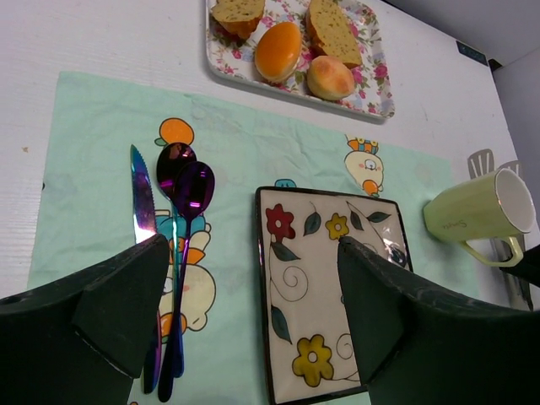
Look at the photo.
The horizontal offset in the image from the tool tip to the pale-orange ball is 9 centimetres to the right.
The off-center distance of the knife from the gripper centerline is 11 centimetres to the left.
For the fingers to line up with the bread, the hand should shift 2 centimetres to the right.
The knife lies ahead of the gripper tips, along the gripper axis, by 12 centimetres.
